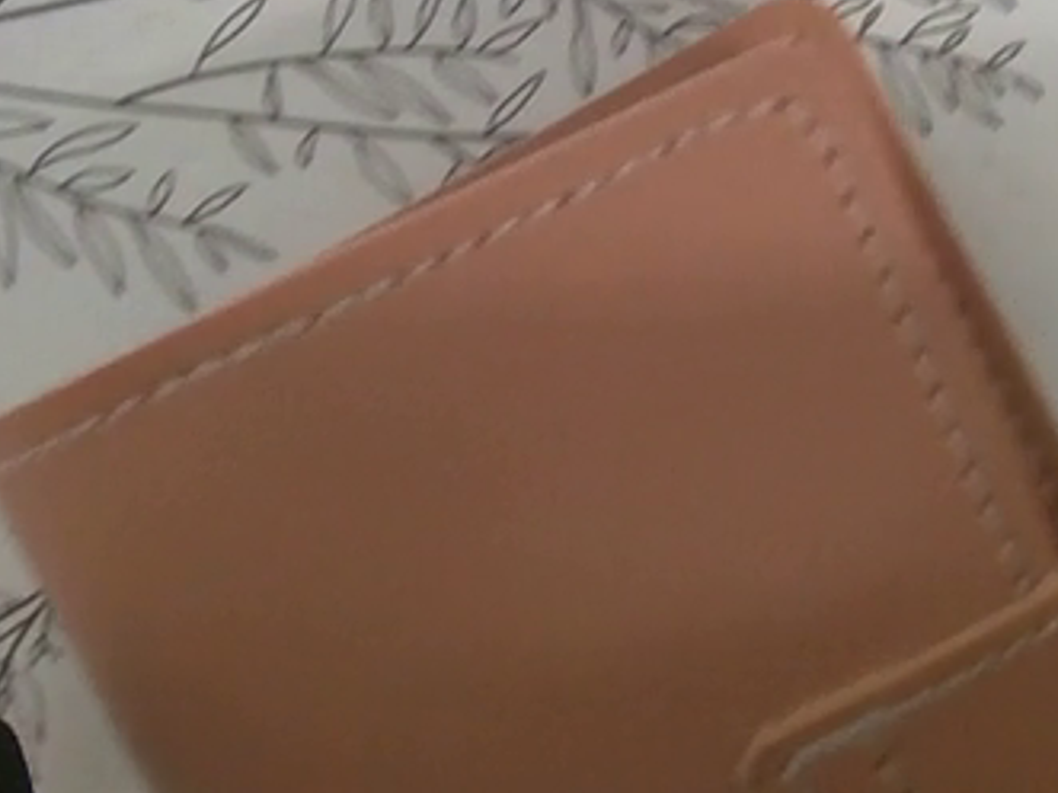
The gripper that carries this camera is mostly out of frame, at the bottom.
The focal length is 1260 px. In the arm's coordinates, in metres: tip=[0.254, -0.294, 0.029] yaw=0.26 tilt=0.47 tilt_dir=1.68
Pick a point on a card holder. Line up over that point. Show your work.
Card holder: at (554, 621)
Going straight down, the gripper lands at: (632, 770)
Offset right in the image ≈ -0.006 m
Offset up in the image ≈ 0.013 m
Image right, in the arm's axes = (cos(yaw), sin(yaw)) = (cos(0.26), sin(0.26)) = (0.966, 0.257)
Image up, in the arm's axes = (-sin(yaw), cos(yaw)) = (-0.257, 0.966)
Move = offset right · image right + offset up · image up = -0.006 · (0.966, 0.257) + 0.013 · (-0.257, 0.966) = (-0.009, 0.011) m
Target = tip + move = (0.254, -0.294) + (-0.009, 0.011) = (0.245, -0.283) m
Distance to move = √((-0.009)² + 0.011²) = 0.014 m
Lined up already (within 0.02 m)? 0.014 < 0.02, so yes
